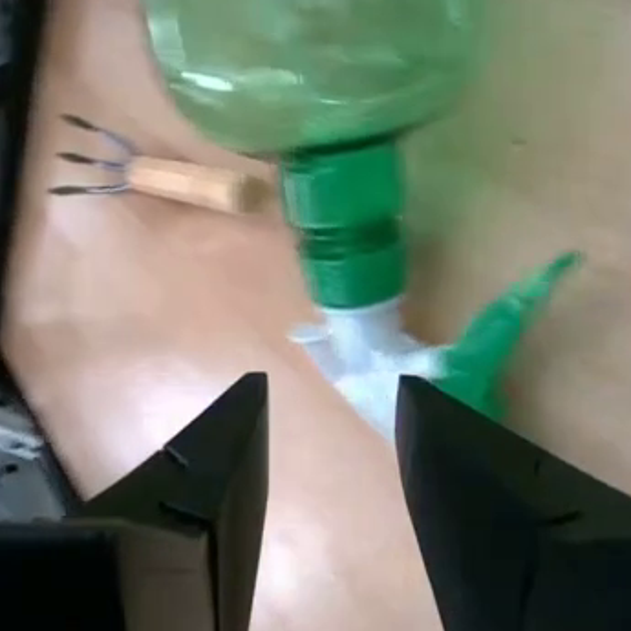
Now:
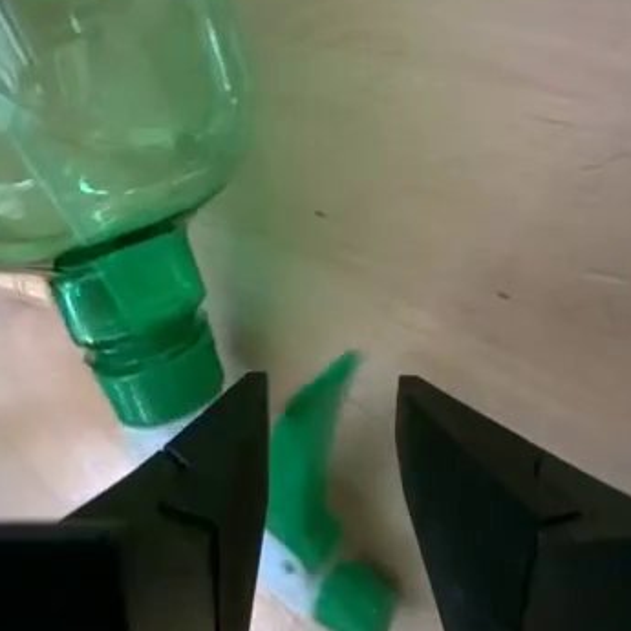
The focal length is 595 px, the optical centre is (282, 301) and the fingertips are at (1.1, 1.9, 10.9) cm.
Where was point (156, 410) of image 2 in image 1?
[351, 296]
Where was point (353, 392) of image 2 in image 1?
[557, 291]
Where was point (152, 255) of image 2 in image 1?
[368, 162]
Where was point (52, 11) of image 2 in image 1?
out of view
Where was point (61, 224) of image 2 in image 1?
[307, 120]
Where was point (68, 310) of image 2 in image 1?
[289, 198]
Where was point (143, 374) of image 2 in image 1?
[346, 262]
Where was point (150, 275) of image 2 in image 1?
[369, 177]
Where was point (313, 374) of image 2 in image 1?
[502, 282]
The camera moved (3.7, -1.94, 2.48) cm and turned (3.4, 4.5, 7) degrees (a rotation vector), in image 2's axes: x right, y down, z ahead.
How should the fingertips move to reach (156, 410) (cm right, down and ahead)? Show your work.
In image 1: (351, 296)
Lens distortion: small
With the camera's turn undone = (351, 296) rotated by (-3.4, -4.5, -7) degrees = (305, 326)
Parallax in x = 305 − 156 = 149 px
Pixels from centre = 305 − 282 = 23 px
Depth = (focal length × move right − pixels from centre × move ahead) ÷ parallax = (595 × 3.7 − 23 × 2.48) ÷ 149 = (2201.5 − 57.04) ÷ 149 = 2144.46 ÷ 149 = 14.4 cm
Right of the camera = (x − centre x) × depth ÷ focal length = (156 − 282) × 14.4 ÷ 595 = -3.0 cm
Down from the camera = (y − centre y) × depth ÷ focal length = (410 − 301) × 14.4 ÷ 595 = 2.6 cm
Offset = (right, down, depth) − fingertips = (-3.0, 2.6, 14.4) − (1.1, 1.9, 10.9) = (-4.1, 0.7, 3.5) cm
Between the fingers? no
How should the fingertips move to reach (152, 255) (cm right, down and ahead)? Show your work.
In image 1: (368, 162)
Lens distortion: small
With the camera's turn undone = (368, 162) rotated by (-3.4, -4.5, -7) degrees = (305, 193)
Parallax in x = 305 − 152 = 153 px
Pixels from centre = 305 − 282 = 23 px
Depth = (focal length × move right − pixels from centre × move ahead) ÷ parallax = (595 × 3.7 − 23 × 2.48) ÷ 153 = (2201.5 − 57.04) ÷ 153 = 2144.46 ÷ 153 = 14.0 cm
Right of the camera = (x − centre x) × depth ÷ focal length = (152 − 282) × 14.0 ÷ 595 = -3.1 cm
Down from the camera = (y − centre y) × depth ÷ focal length = (255 − 301) × 14.0 ÷ 595 = -1.1 cm
Offset = (right, down, depth) − fingertips = (-3.1, -1.1, 14.0) − (1.1, 1.9, 10.9) = (-4.2, -3.0, 3.1) cm
Between the fingers? no
